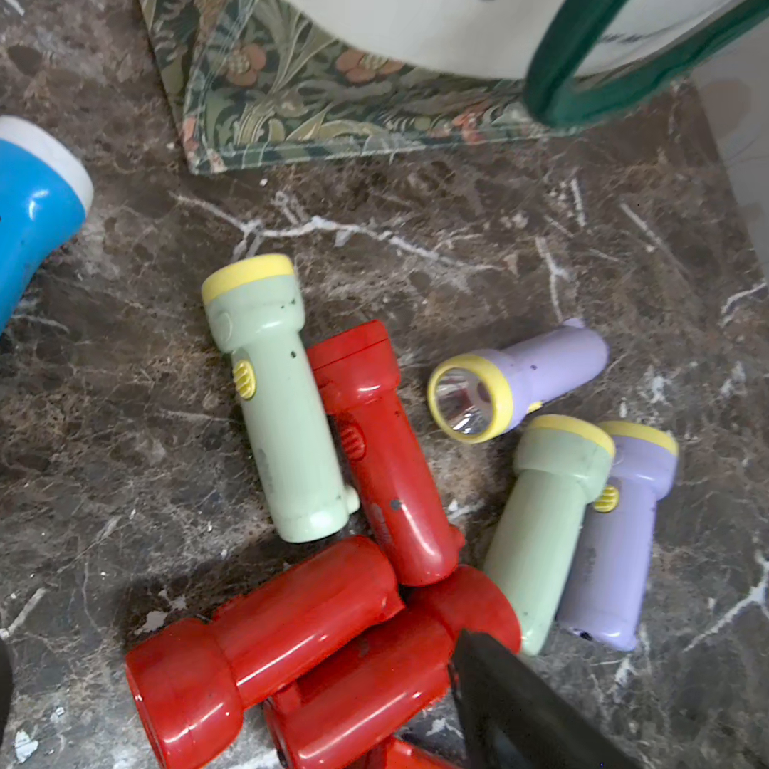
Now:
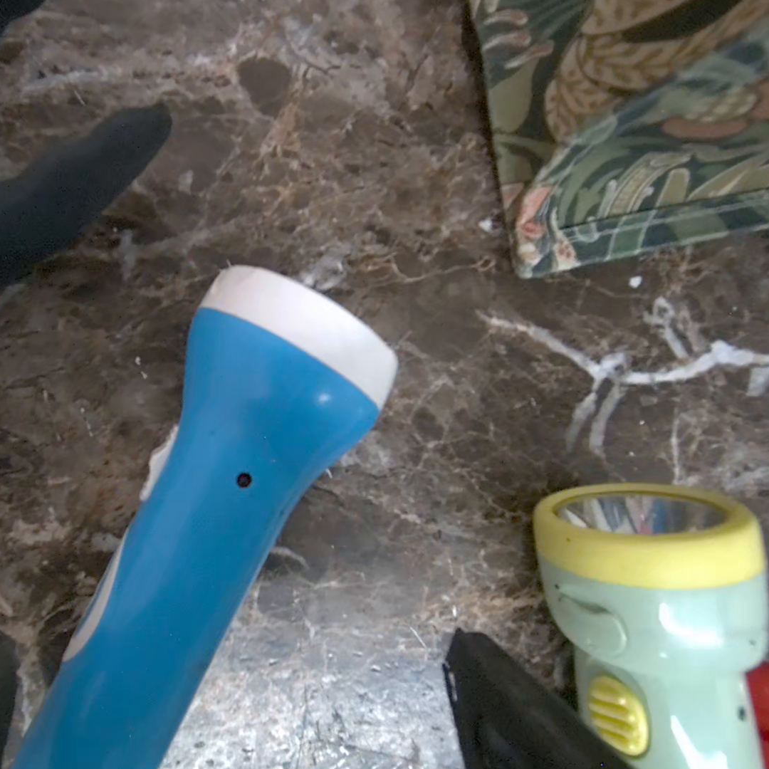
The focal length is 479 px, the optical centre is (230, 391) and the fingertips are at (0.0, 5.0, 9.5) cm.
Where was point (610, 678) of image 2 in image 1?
[239, 361]
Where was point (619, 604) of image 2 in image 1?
[225, 302]
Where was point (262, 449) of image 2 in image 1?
[9, 206]
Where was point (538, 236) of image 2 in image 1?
[195, 148]
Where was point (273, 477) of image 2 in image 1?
[14, 220]
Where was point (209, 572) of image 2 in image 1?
out of view
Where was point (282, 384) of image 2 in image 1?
[22, 175]
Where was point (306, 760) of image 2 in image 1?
[76, 449]
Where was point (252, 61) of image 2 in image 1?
[16, 46]
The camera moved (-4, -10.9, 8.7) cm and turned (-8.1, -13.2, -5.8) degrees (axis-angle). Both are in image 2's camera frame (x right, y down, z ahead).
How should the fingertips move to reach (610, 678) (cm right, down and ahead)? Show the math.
Match in image 1: (239, 361)
Lens distortion: small
Without the rotation = (239, 361) rotated by (8.1, 13.2, 5.8) degrees = (360, 297)
Parallax in y = 297 - 678 = -381 px
Pixels from centre = 297 - 391 = -94 px
Depth = (focal length × move down - pixels from centre × move ahead) / parallax = (479 × (-10.9) - (-94) × 8.7) / (-381) = (-5221.1 - (-817.8)) / (-381) = -4403.3 / (-381) = 11.6 cm
Right of the camera ≈ 9.3 cm
Down from the camera ≈ 6.6 cm
From the fingertips = (right, down, depth) - fingertips = (9.3, 6.6, 11.6) - (0.0, 5.0, 9.5) = (9.3, 1.6, 2.1) cm
Is that point where the fingertips would close? no
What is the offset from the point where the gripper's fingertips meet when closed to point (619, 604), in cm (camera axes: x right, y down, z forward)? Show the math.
Match in image 1: (225, 302)
Lens distortion: small
Without the rotation = (225, 302) rotated by (8.1, 13.2, 5.8) degrees = (352, 232)
Parallax in y = 232 - 604 = -372 px
Pixels from centre = 232 - 391 = -159 px
Depth = (focal length × move down - pixels from centre × move ahead) / parallax = (479 × (-10.9) - (-159) × 8.7) / (-372) = (-5221.1 - (-1383.3)) / (-372) = -3837.8 / (-372) = 10.3 cm
Right of the camera ≈ 8.4 cm
Down from the camera ≈ 4.3 cm
From the fingertips = (right, down, depth) - fingertips = (8.4, 4.3, 10.3) - (0.0, 5.0, 9.5) = (8.4, -0.7, 0.8) cm
Is that point where the fingertips would close? no
